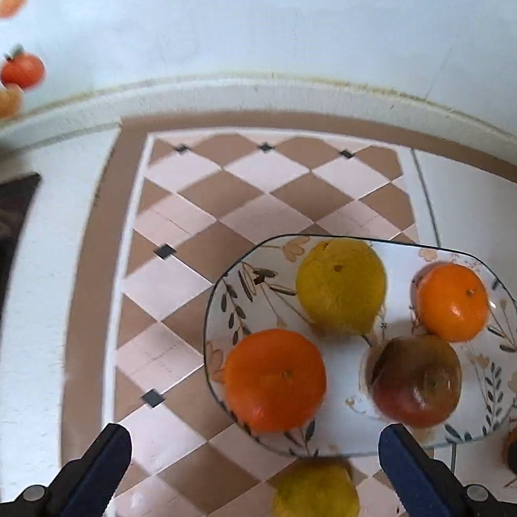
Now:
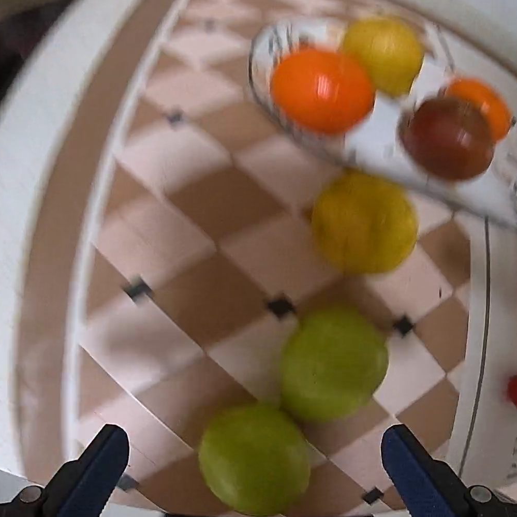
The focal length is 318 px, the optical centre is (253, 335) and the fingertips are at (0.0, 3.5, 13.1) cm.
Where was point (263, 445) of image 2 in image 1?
out of view
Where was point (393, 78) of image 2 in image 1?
[354, 316]
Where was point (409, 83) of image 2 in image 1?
[373, 317]
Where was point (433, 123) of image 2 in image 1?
[395, 391]
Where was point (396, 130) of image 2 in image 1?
[360, 374]
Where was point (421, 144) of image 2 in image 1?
[384, 404]
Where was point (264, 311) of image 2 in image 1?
out of view
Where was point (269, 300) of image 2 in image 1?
out of view
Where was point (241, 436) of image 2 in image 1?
out of view
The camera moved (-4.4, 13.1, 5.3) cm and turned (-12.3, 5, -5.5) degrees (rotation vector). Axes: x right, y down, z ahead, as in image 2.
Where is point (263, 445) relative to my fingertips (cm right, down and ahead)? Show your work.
Same point in image 1: out of view, so can't triangulate
Depth by eye ≈ 13.6 cm
Right of the camera ≈ 0.4 cm
Down from the camera ≈ 4.9 cm
Offset = (right, down, depth) - fingertips = (0.4, 4.9, 13.6) - (0.0, 3.5, 13.1) = (0.4, 1.4, 0.5) cm
Would closing now pinch that exact spot? maybe
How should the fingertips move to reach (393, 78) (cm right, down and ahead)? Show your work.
Same point in image 1: (354, 316)
Lens distortion: too large to triangulate
Depth by eye ≈ 14.7 cm
Right of the camera ≈ 9.5 cm
Down from the camera ≈ -17.4 cm
Offset = (right, down, depth) - fingertips = (9.5, -17.4, 14.7) - (0.0, 3.5, 13.1) = (9.5, -20.9, 1.6) cm
Would closing now pinch that exact spot? no
